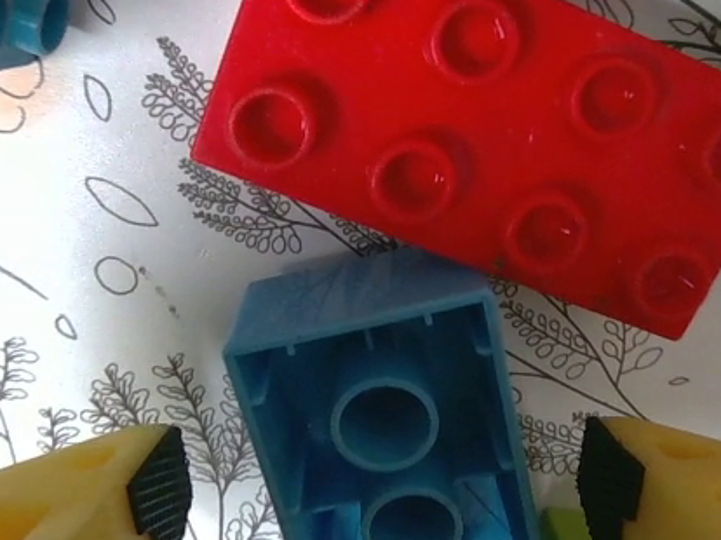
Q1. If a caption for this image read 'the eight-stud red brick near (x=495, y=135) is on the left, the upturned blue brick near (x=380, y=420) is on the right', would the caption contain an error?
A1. yes

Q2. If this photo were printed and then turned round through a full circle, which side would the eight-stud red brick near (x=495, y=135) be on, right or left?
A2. right

